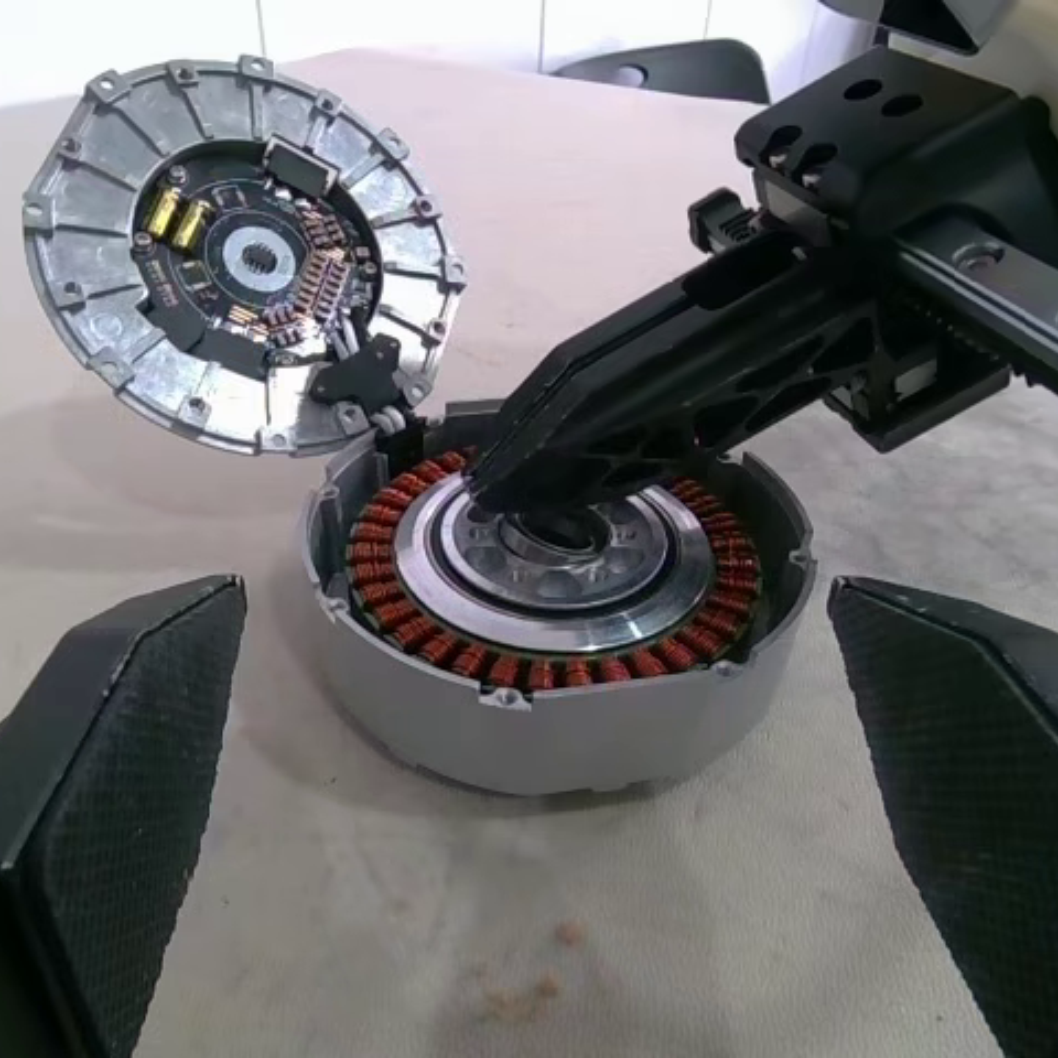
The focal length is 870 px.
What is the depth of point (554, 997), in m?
0.123
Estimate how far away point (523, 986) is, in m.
0.124
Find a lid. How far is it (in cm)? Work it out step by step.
Pixel: (236, 247)
Edge pixels: (53, 149), (436, 368)
Size in pixels = √((436 - 53)² + (368 - 149)²) = 441 px
Physical size ≈ 8.9 cm
Distance from the camera = focal length · physical size / size in pixels = 870 · 8.9 / 441 = 17.6 cm
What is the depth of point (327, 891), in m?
0.136
